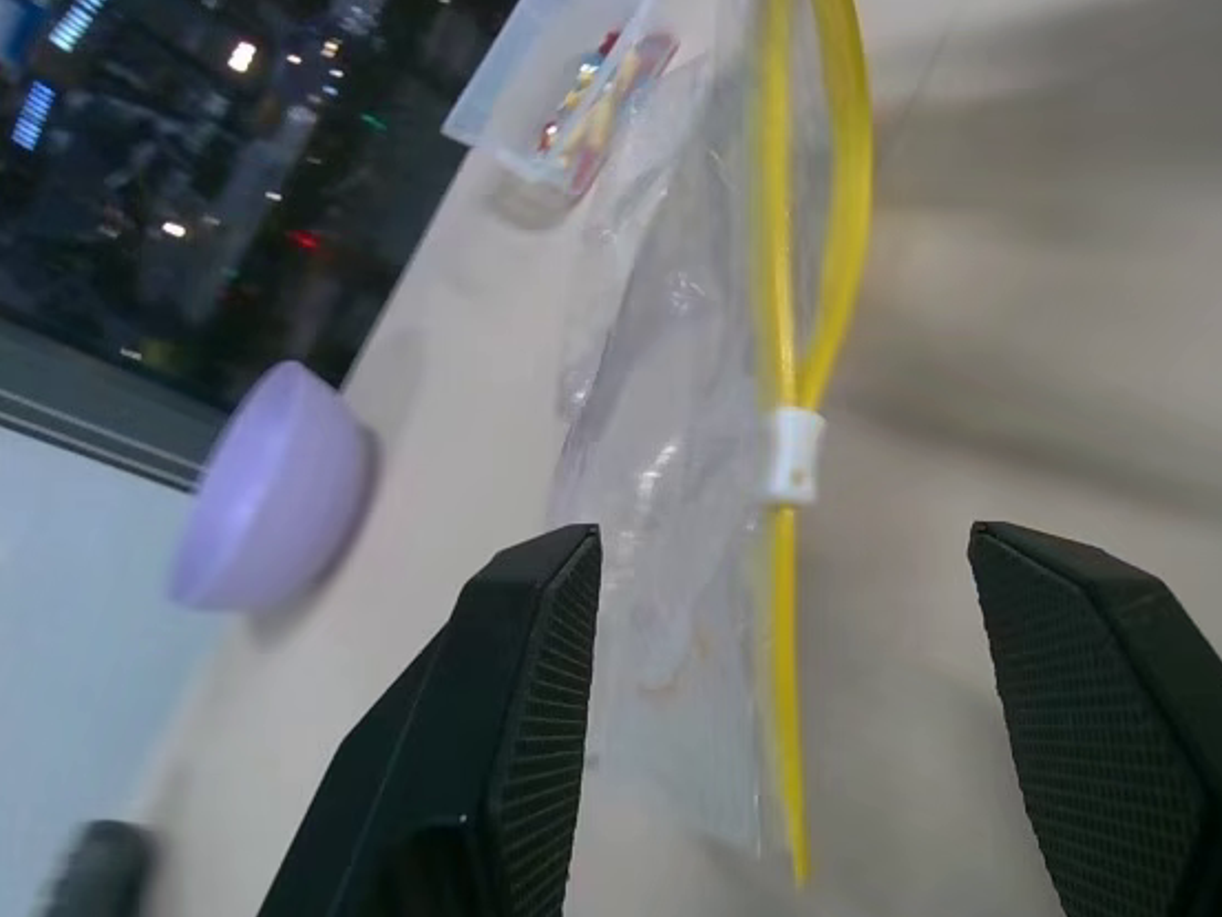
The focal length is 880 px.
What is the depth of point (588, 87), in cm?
42.2
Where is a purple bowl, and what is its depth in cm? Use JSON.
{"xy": [279, 498], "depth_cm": 40.8}
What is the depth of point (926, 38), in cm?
24.8
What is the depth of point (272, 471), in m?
0.41
